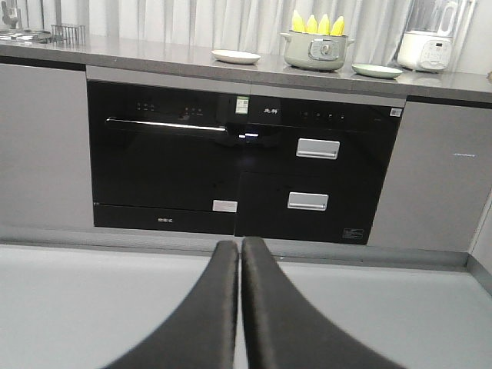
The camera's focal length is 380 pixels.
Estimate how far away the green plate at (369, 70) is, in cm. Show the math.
True size: about 17.8 cm
Edges: (352, 68), (400, 74)
Size in pixels = sqrt((400 - 352)^2 + (74 - 68)^2) = 48 px
Distance from the camera = focal length * true size / size in pixels = 380 * 17.8 / 48 = 140.9 cm
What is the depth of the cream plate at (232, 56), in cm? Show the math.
True size: about 17.7 cm
Edges: (212, 54), (258, 60)
Size in pixels = sqrt((258 - 212)^2 + (60 - 54)^2) = 46 px
Distance from the camera = focal length * true size / size in pixels = 380 * 17.7 / 46 = 146.2 cm
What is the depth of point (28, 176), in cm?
148.8
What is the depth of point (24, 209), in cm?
154.9
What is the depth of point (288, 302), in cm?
8.1
